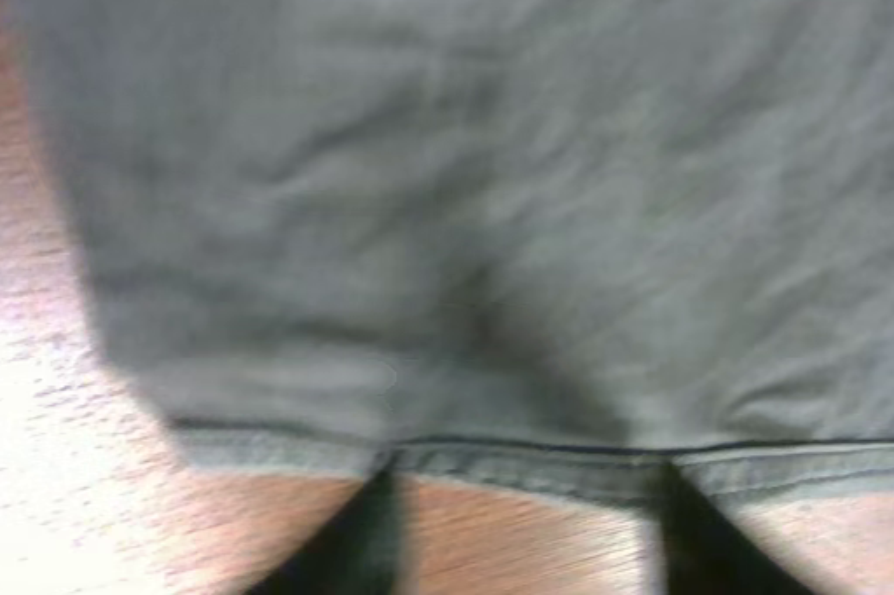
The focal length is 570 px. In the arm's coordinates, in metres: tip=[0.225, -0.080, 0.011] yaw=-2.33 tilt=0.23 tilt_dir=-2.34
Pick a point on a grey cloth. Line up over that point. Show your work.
Grey cloth: at (556, 222)
Where the gripper would land: (506, 412)
Gap right in the picture ≈ 0.007 m
Gap up in the picture ≈ 0.040 m
Picture right, in the arm's axes = (cos(yaw), sin(yaw)) = (cos(-2.33), sin(-2.33)) = (-0.688, -0.725)
Picture up, in the arm's axes = (-sin(yaw), cos(yaw)) = (0.725, -0.688)
Move = gap right × picture right + gap up × picture up = 0.007 × (-0.688, -0.725) + 0.040 × (0.725, -0.688) = (0.024, -0.033) m
Target = tip + move = (0.225, -0.080) + (0.024, -0.033) = (0.249, -0.113) m
Length of the move = √(0.024² + (-0.033)²) = 0.041 m
Already lined up (within 0.02 m)? 0.041 ≥ 0.02, so no
